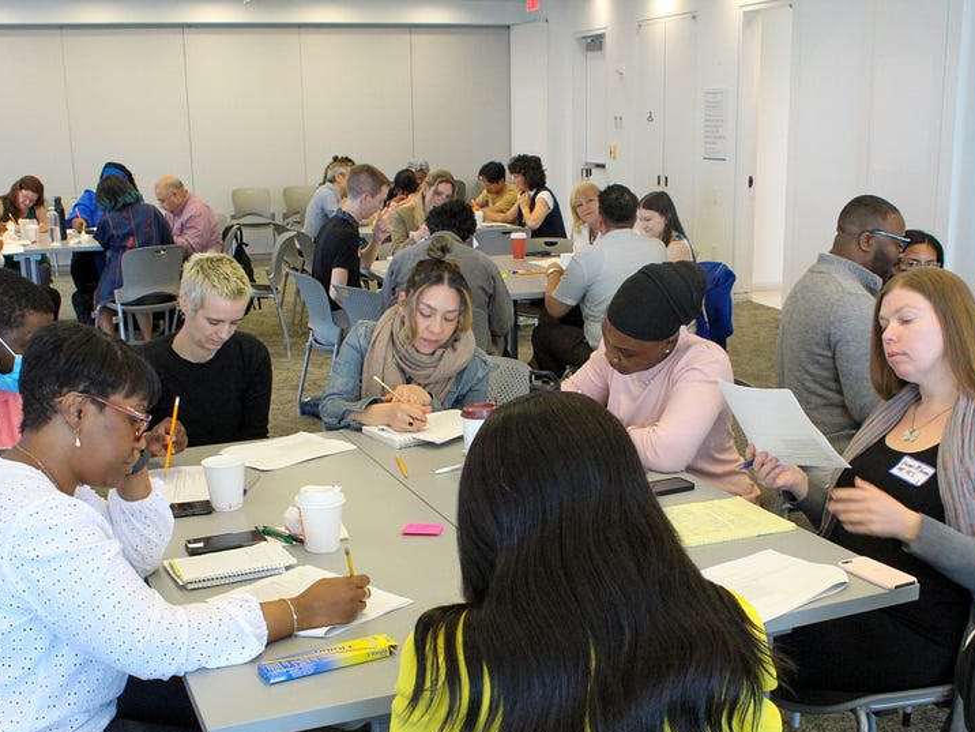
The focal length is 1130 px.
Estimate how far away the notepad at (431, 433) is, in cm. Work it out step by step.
Edge pixels: (363, 434), (461, 413)
Physical span across the line of sight: about 28.5 cm
Apparent span = sqrt((461 - 363)^2 + (434 - 413)^2) = 100 px
Distance from the camera = focal length * physical span / apparent span = 1130 * 28.5 / 100 = 322.1 cm
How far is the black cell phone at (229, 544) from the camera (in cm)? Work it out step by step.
Edge pixels: (184, 548), (264, 535)
Physical span across the line of sight: about 17.2 cm
Apparent span = sqrt((264 - 184)^2 + (548 - 535)^2) = 81 px
Distance from the camera = focal length * physical span / apparent span = 1130 * 17.2 / 81 = 240.0 cm
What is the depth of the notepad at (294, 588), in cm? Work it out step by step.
Edge pixels: (225, 595), (411, 601)
Physical span across the line of sight: about 35.1 cm
Apparent span = sqrt((411 - 225)^2 + (601 - 595)^2) = 186 px
Distance from the camera = focal length * physical span / apparent span = 1130 * 35.1 / 186 = 213.2 cm
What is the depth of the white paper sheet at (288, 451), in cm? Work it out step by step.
Edge pixels: (220, 453), (356, 447)
Physical span across the line of sight: about 37.6 cm
Apparent span = sqrt((356 - 220)^2 + (453 - 447)^2) = 136 px
Distance from the camera = focal length * physical span / apparent span = 1130 * 37.6 / 136 = 312.4 cm
